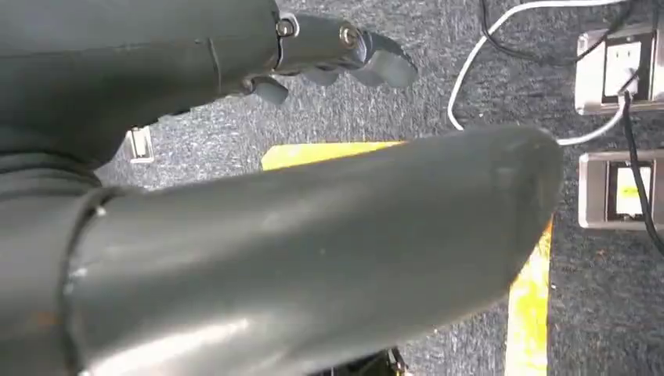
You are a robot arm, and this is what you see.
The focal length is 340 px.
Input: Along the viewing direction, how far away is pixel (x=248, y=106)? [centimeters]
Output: 51.9 centimeters
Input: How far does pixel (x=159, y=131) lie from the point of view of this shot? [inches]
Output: 24.4 inches
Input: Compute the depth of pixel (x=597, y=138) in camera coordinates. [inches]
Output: 13.3 inches
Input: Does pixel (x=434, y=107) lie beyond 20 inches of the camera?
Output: no
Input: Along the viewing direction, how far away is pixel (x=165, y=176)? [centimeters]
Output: 64.2 centimeters
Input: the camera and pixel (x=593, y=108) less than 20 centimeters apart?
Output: no
